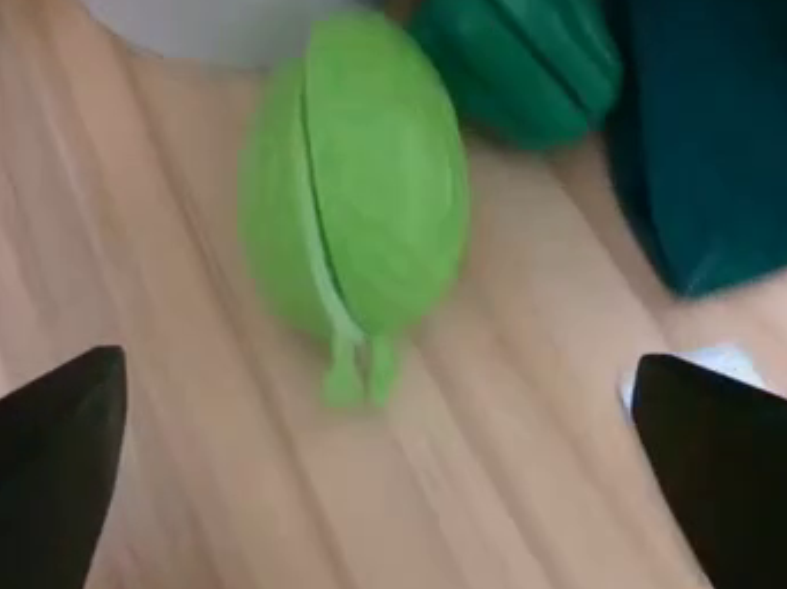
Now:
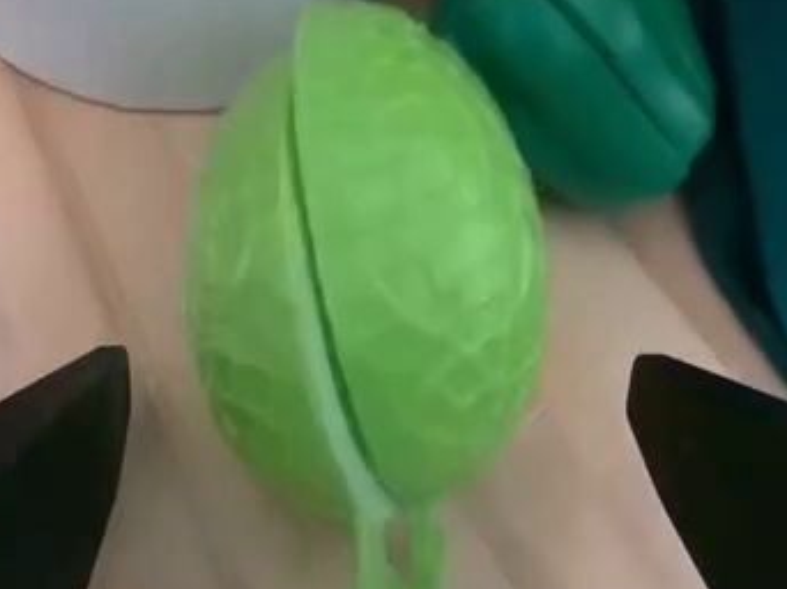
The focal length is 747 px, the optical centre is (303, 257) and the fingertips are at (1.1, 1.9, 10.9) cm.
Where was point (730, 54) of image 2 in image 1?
[634, 46]
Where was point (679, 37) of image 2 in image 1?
[595, 34]
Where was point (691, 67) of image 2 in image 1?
[604, 55]
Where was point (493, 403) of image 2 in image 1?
[428, 273]
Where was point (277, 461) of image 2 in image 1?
[286, 296]
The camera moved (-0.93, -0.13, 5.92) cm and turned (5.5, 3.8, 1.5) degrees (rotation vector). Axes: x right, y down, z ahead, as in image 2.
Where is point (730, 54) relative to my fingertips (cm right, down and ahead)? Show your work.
Match in image 1: (634, 46)
Lens distortion: small
Without the rotation = (634, 46) rotated by (-5.5, -3.8, -1.5) degrees = (565, 119)
Disparity in x = 565 - 730 = -165 px
Pixels from centre = 565 - 303 = 262 px
Depth = (focal length · move right - pixels from centre · move ahead) / disparity = (747 · (-0.93) - 262 · 5.92) / (-165) = (-694.71 - 1551.04) / (-165) = -2245.75 / (-165) = 13.6 cm
Right of the camera ≈ 7.9 cm
Down from the camera ≈ -3.8 cm
Offset = (right, down, depth) - fingertips = (7.9, -3.8, 13.6) - (1.1, 1.9, 10.9) = (6.8, -5.7, 2.7) cm
Would closing now pinch that exact spot? no
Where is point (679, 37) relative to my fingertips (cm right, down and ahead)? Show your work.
Match in image 1: (595, 34)
Lens distortion: small
Without the rotation = (595, 34) rotated by (-5.5, -3.8, -1.5) degrees = (528, 108)
Disparity in x = 528 - 679 = -151 px
Pixels from centre = 528 - 303 = 225 px
Depth = (focal length · move right - pixels from centre · move ahead) / disparity = (747 · (-0.93) - 225 · 5.92) / (-151) = (-694.71 - 1332) / (-151) = -2026.71 / (-151) = 13.4 cm
Right of the camera = (x - centre x) · depth / focal length = (679 - 303) · 13.4 / 747 = 6.7 cm
Down from the camera = (y - centre y) · depth / focal length = (37 - 257) · 13.4 / 747 = -3.9 cm
Offset = (right, down, depth) - fingertips = (6.7, -3.9, 13.4) - (1.1, 1.9, 10.9) = (5.6, -5.8, 2.5) cm
Would closing now pinch that exact spot? no
